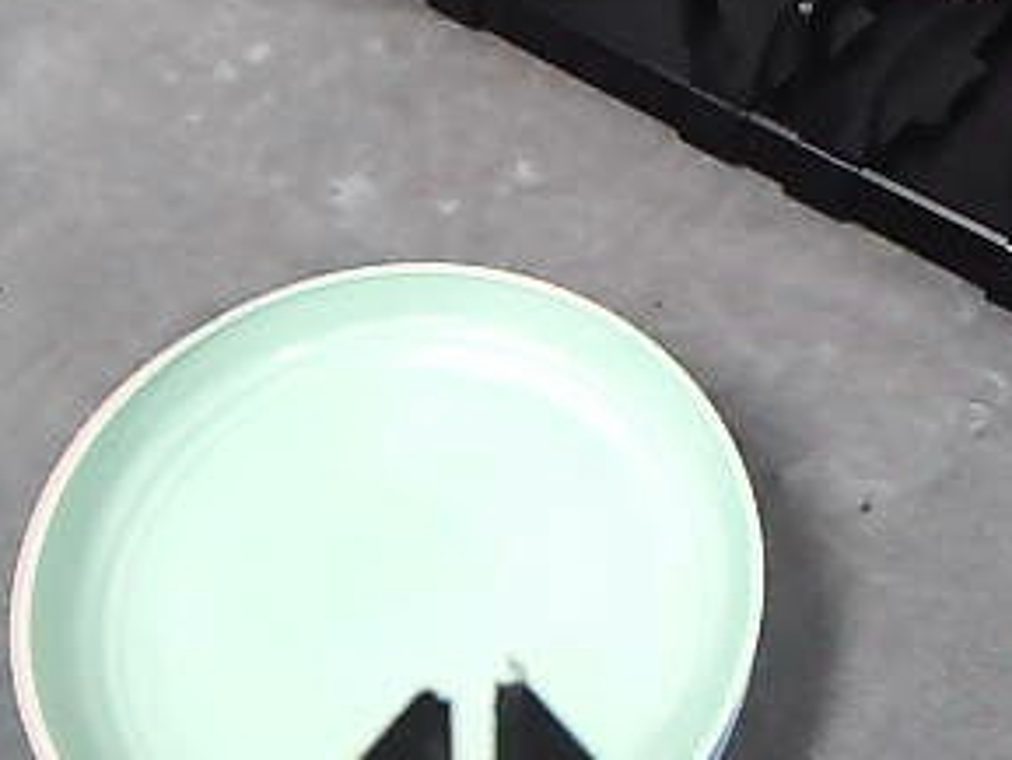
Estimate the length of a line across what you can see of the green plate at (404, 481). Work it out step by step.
Physical size ≈ 20.1 cm
Opposite edges: (19, 565), (755, 635)
Size in the image = √((755 − 19)² + (635 − 565)²) = 739 px
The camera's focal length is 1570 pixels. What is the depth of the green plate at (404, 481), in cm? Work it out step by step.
Distance = focal length × physical size / size in the image = 1570 × 20.1 / 739 = 42.7 cm
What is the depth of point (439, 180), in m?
0.554
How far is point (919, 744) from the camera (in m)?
0.421
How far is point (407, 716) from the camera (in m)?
0.116
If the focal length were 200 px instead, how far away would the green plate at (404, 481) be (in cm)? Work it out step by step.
Distance = focal length × physical size / size in the image = 200 × 20.1 / 739 = 5.4 cm
